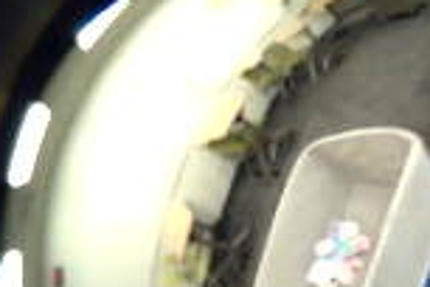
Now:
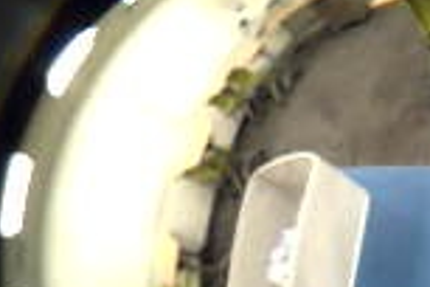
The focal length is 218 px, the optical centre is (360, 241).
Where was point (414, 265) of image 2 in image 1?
out of view
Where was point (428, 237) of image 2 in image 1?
out of view
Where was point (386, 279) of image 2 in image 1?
out of view
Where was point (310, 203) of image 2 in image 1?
[405, 200]
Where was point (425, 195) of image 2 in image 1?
out of view
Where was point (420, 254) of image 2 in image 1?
out of view
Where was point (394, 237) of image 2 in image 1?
out of view
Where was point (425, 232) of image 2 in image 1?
out of view
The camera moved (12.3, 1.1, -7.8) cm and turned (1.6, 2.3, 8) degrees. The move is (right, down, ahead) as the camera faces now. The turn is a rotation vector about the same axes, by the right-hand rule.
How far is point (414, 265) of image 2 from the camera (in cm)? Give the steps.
In image 1: out of view, so can't triangulate
Estimated depth ≈ 39.5 cm
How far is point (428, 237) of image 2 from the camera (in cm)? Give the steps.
In image 1: out of view, so can't triangulate
Estimated depth ≈ 39.1 cm
